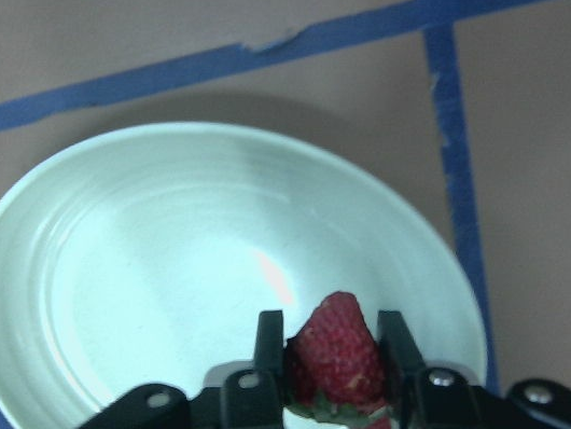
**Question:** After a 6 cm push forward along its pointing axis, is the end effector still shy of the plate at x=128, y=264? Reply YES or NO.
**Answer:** NO

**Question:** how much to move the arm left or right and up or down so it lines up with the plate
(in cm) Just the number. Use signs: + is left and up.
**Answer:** 8, 1

